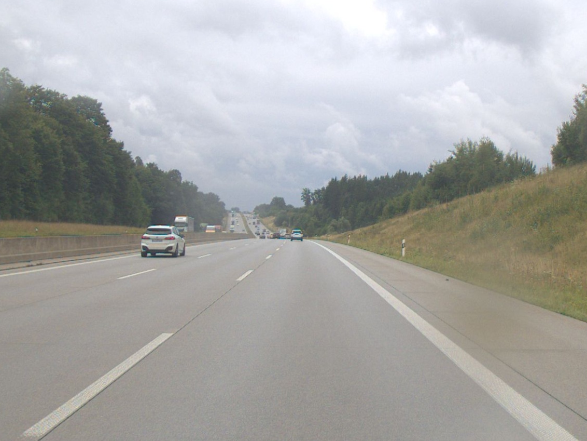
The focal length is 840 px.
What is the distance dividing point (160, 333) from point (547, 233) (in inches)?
1136

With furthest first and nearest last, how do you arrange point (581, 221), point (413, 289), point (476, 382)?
point (581, 221)
point (413, 289)
point (476, 382)

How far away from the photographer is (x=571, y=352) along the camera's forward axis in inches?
410

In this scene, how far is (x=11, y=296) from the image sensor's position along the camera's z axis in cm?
1791

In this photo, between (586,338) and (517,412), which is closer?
(517,412)

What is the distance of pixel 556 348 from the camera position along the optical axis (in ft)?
35.7

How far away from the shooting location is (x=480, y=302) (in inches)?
692

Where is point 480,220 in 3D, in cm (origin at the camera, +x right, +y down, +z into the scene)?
(1412, -1, 6243)

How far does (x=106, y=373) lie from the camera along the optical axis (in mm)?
8802

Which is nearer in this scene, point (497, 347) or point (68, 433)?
point (68, 433)

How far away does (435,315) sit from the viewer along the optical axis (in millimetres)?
15022

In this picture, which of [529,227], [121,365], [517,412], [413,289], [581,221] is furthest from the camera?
[529,227]

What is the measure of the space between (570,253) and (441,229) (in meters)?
39.0

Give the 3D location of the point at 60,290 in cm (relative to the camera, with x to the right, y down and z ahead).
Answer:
(-553, 157, 2016)

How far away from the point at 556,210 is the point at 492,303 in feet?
98.3

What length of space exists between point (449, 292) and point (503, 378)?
38.6 feet

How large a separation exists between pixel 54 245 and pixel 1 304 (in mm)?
22011

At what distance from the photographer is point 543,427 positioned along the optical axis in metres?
6.46

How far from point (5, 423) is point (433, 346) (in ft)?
19.6

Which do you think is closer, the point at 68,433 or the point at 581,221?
the point at 68,433

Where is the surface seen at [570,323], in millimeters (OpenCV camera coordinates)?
(4615, 1640, 13734)

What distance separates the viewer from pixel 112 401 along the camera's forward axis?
7395mm

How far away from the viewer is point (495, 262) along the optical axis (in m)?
37.8
